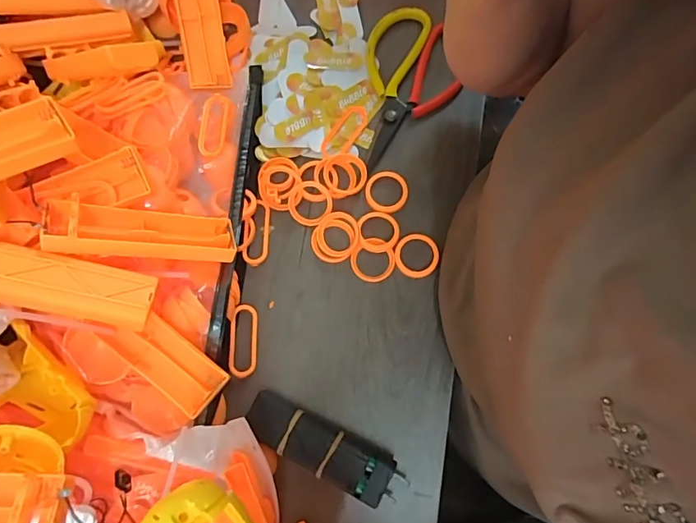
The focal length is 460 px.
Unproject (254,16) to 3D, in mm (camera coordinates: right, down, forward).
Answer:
(-88, -232, 448)

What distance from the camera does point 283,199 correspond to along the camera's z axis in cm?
38.1

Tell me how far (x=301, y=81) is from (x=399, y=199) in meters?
0.131

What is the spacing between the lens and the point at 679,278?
166 mm

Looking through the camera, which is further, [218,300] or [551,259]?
[218,300]

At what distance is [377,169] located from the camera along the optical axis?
0.386 meters

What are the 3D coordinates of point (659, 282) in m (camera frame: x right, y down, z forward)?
(0.119, 0.008, 0.172)

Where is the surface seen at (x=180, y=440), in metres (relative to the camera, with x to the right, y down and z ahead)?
(-0.107, 0.115, 0.295)

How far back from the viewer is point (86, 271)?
27.5 centimetres

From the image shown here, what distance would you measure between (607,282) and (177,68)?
37.8 centimetres

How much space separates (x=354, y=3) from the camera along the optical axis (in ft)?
1.399

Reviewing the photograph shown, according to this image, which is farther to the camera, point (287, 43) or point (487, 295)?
point (287, 43)

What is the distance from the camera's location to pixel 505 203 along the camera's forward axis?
259mm

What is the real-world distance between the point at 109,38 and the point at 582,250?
1.232 ft

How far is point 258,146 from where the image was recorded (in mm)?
389

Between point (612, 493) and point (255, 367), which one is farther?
point (255, 367)

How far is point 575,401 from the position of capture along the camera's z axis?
0.200 metres

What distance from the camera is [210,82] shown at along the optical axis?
375 millimetres

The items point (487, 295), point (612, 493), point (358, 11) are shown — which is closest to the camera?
point (612, 493)

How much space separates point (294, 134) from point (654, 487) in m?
0.331

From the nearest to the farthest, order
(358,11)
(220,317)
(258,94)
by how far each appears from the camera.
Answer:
1. (220,317)
2. (258,94)
3. (358,11)

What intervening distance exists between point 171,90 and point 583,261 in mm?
320

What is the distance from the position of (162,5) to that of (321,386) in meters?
0.336
